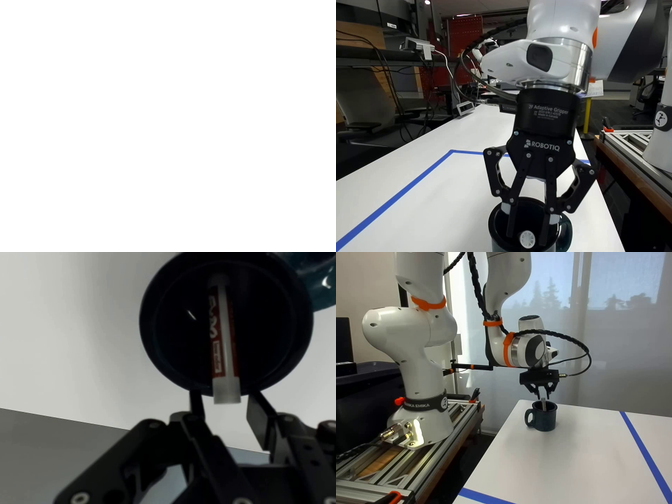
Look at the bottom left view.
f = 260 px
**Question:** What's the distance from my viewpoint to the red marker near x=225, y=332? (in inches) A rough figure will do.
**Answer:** Around 7 in.

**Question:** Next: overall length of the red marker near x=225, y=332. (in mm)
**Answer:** Around 89 mm.

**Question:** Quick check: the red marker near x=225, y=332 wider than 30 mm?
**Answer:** No.

